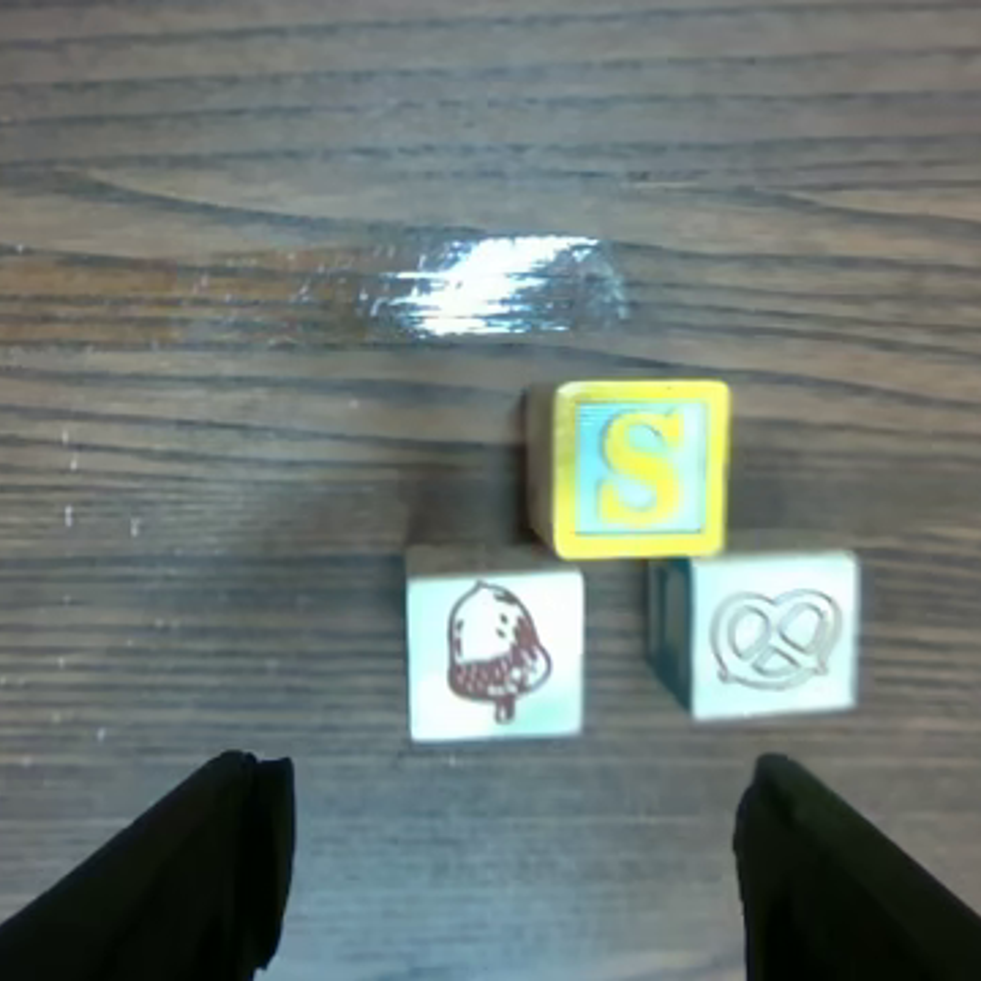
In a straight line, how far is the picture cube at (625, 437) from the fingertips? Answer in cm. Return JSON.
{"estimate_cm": 7.3}
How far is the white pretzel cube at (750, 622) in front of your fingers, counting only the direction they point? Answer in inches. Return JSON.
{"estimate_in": 2.3}
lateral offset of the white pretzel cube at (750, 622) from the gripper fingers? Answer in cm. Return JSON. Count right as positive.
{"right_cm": 4.7}
